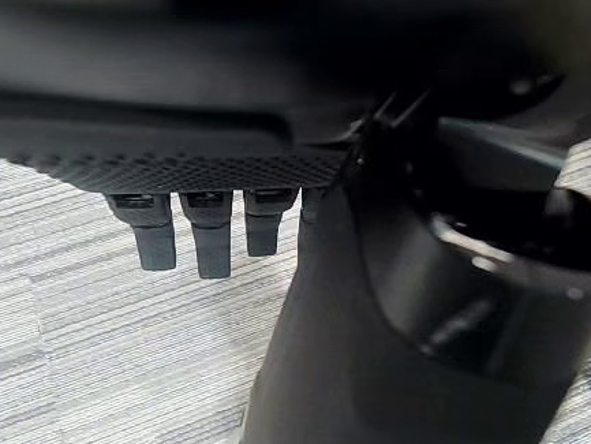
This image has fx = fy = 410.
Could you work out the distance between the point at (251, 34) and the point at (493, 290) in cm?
4.4
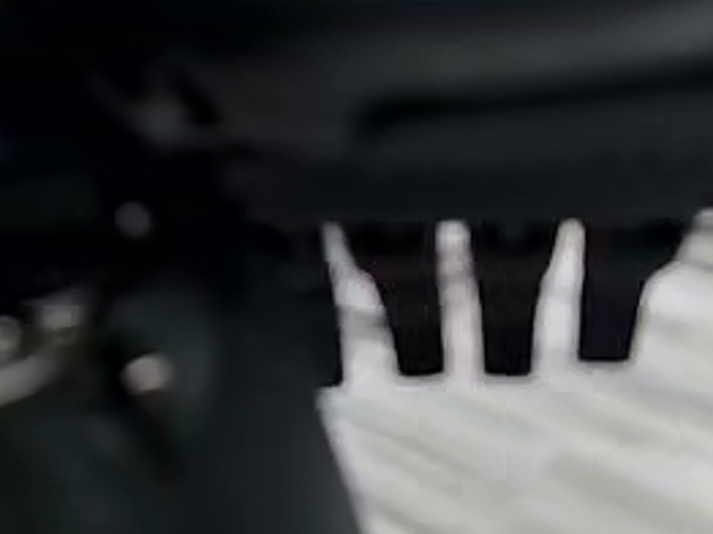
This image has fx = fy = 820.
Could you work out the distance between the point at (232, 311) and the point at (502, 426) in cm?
69.9
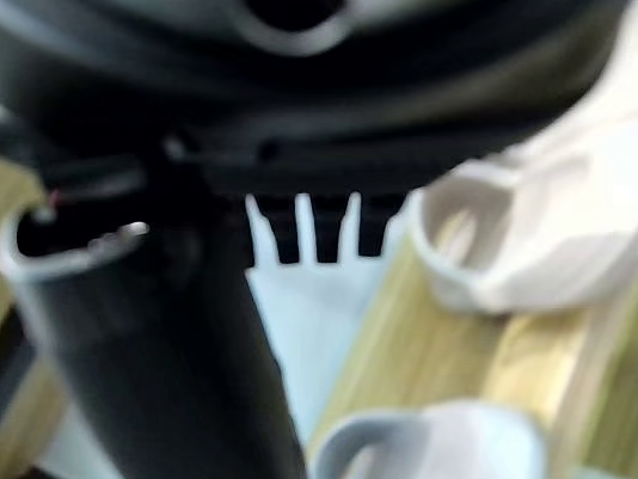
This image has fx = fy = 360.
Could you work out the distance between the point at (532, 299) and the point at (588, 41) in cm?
18.4
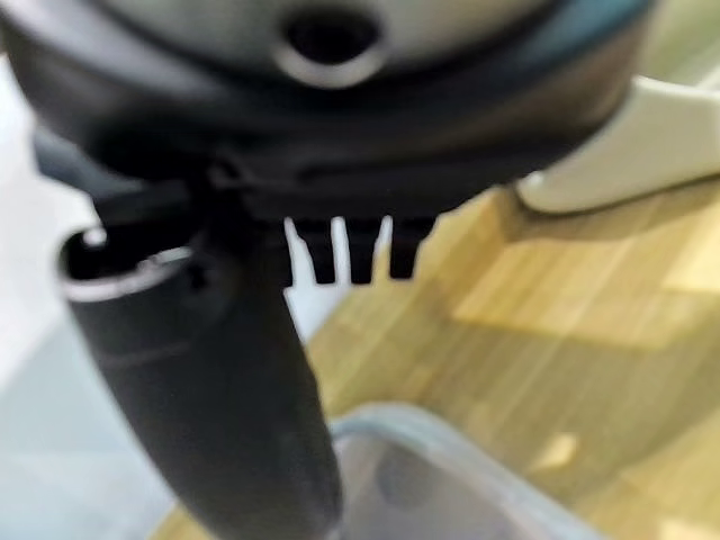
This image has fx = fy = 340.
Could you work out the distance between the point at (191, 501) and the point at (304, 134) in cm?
9.2
